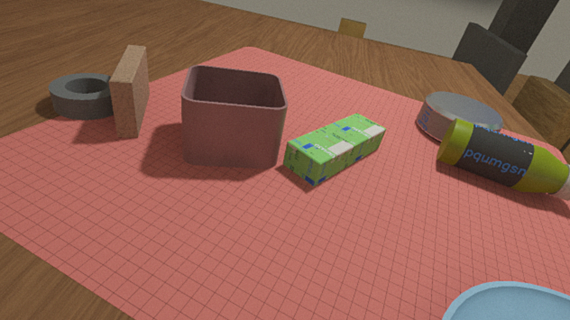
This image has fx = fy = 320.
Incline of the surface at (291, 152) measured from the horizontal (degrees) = 90
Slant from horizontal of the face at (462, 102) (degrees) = 0
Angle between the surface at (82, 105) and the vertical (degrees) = 1
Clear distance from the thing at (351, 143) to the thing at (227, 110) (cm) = 0.5
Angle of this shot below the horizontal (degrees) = 36
